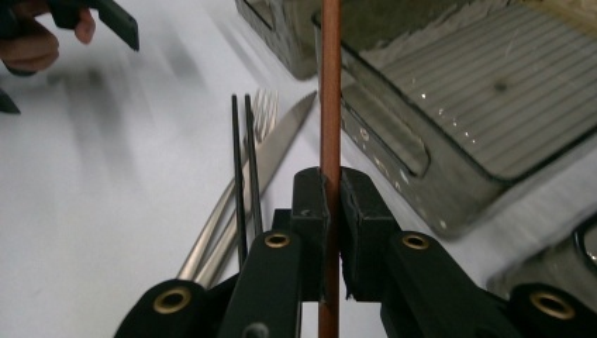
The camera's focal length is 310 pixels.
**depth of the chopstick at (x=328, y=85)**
3.7in

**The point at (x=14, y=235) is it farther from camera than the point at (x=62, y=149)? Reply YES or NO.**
NO

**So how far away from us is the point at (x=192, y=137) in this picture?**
10.1in

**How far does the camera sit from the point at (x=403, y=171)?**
7.2in

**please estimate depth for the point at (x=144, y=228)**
8.5in

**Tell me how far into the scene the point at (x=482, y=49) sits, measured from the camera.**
10.7in

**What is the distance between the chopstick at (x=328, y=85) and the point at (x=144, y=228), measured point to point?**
7.2in

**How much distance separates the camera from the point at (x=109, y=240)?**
8.4in

